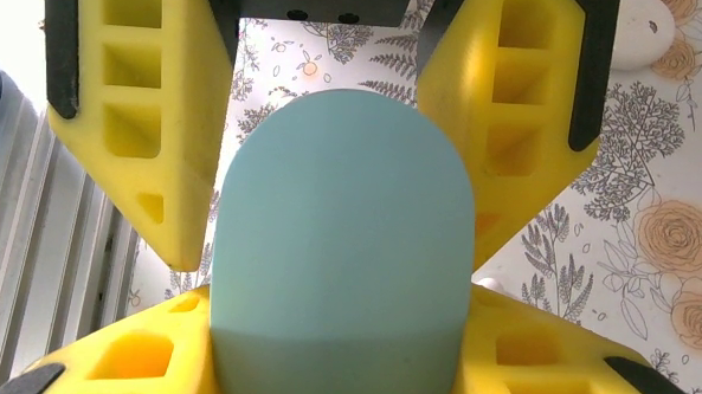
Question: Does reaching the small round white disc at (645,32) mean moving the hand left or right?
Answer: right

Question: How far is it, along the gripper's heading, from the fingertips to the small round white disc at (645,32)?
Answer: about 18.7 cm

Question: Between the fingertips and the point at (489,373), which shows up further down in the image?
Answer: the point at (489,373)

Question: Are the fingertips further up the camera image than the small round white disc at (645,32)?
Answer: no

